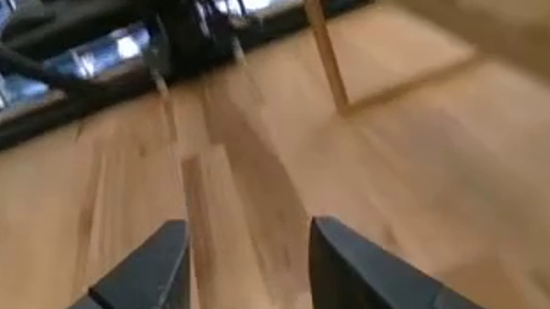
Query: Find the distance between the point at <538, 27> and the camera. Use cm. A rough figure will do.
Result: 17 centimeters
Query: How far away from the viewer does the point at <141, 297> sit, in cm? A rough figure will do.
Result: 7 centimeters
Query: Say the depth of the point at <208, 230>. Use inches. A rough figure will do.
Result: 17 inches
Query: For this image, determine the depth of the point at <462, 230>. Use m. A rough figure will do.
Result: 0.36 meters
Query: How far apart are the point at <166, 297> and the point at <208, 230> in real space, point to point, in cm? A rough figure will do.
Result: 37 centimeters
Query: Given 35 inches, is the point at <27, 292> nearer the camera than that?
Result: yes
